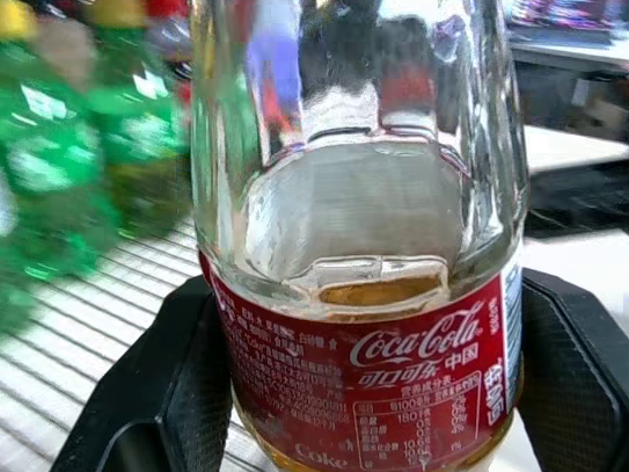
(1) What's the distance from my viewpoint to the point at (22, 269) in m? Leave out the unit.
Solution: 0.249
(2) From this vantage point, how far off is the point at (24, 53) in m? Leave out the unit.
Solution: 0.241
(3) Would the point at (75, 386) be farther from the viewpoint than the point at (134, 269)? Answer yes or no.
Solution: No.
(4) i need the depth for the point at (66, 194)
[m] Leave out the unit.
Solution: 0.264
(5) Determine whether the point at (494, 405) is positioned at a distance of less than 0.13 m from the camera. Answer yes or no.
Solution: Yes.
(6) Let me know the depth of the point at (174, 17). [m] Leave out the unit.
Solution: 0.326
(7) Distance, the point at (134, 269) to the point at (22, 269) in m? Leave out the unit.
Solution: 0.071
